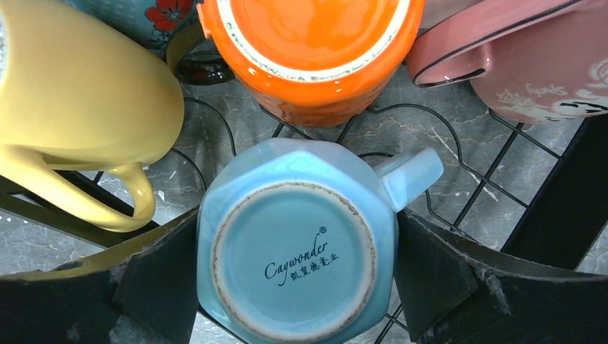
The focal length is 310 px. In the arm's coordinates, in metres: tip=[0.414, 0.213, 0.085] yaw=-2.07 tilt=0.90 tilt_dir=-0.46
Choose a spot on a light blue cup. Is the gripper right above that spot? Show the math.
Light blue cup: pixel (296, 236)
Where the gripper would land: (299, 207)
Gap right in the picture: about 0.003 m
Gap up in the picture: about -0.003 m
Picture right, in the arm's axes = (cos(yaw), sin(yaw)) = (cos(-2.07), sin(-2.07)) = (-0.479, -0.878)
Picture up, in the arm's axes = (-sin(yaw), cos(yaw)) = (0.878, -0.479)
Move = gap right * picture right + gap up * picture up = 0.003 * (-0.479, -0.878) + (-0.003) * (0.878, -0.479) = (-0.004, -0.001) m
New position = tip + move = (0.414, 0.213) + (-0.004, -0.001) = (0.410, 0.212) m
Length of the move = sqrt((-0.004)^2 + (-0.001)^2) = 0.004 m
Lined up (within 0.02 m)? 0.004 < 0.02, so yes
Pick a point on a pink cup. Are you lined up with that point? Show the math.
Pink cup: pixel (524, 46)
Where the gripper would land: (299, 207)
Gap right in the picture: about 0.100 m
Gap up in the picture: about 0.072 m
Picture right, in the arm's axes = (cos(yaw), sin(yaw)) = (cos(-2.07), sin(-2.07)) = (-0.479, -0.878)
Picture up, in the arm's axes = (-sin(yaw), cos(yaw)) = (0.878, -0.479)
Move = gap right * picture right + gap up * picture up = 0.100 * (-0.479, -0.878) + 0.072 * (0.878, -0.479) = (0.015, -0.122) m
New position = tip + move = (0.414, 0.213) + (0.015, -0.122) = (0.429, 0.091) m
Length of the move = sqrt(0.015^2 + (-0.122)^2) = 0.123 m
Lined up (within 0.02 m)? 0.123 >= 0.02, so no
